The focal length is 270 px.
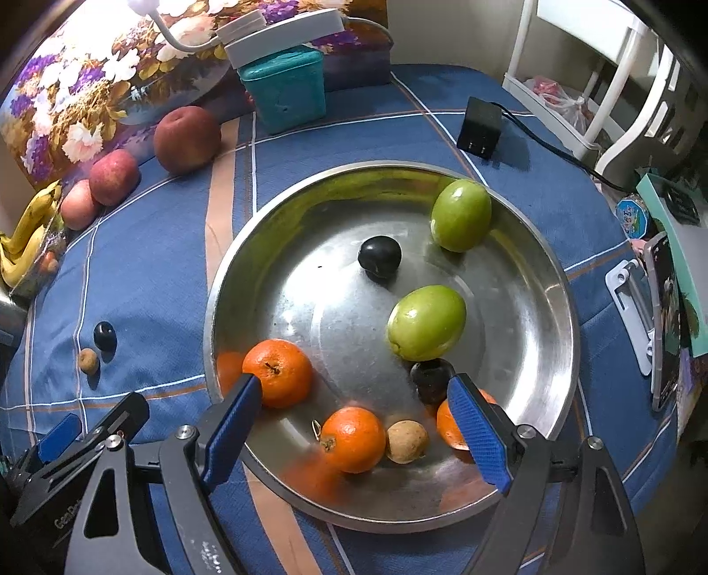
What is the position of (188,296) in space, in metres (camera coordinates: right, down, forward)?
(-0.127, -0.006, 0.182)

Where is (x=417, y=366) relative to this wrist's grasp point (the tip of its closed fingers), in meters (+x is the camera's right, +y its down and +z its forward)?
(0.036, 0.000, 0.022)

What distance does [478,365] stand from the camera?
0.528 ft

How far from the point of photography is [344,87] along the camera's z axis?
0.894ft

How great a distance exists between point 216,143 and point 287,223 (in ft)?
0.53

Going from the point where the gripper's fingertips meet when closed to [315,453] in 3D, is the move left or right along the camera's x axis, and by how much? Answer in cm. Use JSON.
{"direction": "left", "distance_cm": 2.3}

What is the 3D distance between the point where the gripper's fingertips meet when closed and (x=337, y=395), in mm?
38

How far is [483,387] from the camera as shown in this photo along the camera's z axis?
0.15m

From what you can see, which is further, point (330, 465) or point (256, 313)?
point (256, 313)

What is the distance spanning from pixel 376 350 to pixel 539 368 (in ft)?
0.37

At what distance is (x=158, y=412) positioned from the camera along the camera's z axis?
6.14 inches

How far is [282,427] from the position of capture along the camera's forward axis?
14.7cm

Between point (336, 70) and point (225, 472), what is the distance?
393 mm

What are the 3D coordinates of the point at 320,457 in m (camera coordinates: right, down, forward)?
(-0.019, 0.092, 0.143)

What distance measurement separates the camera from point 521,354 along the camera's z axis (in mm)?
158

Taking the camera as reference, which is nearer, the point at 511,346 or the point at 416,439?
the point at 416,439

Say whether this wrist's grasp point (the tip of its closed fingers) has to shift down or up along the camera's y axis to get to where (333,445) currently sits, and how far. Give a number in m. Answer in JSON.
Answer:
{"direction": "down", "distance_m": 0.034}

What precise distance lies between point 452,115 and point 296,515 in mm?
409

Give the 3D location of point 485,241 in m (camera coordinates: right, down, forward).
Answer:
(0.098, -0.046, 0.179)

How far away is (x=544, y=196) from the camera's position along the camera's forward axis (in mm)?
205

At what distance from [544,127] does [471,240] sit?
30.0 cm

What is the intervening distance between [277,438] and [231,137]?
12.27 inches

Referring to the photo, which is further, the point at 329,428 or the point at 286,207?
the point at 286,207

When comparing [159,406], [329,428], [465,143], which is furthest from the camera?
[465,143]

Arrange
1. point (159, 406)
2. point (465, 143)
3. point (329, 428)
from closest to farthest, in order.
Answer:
point (329, 428) < point (159, 406) < point (465, 143)

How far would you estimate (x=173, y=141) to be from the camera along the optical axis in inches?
7.43

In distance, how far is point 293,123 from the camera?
0.24 m
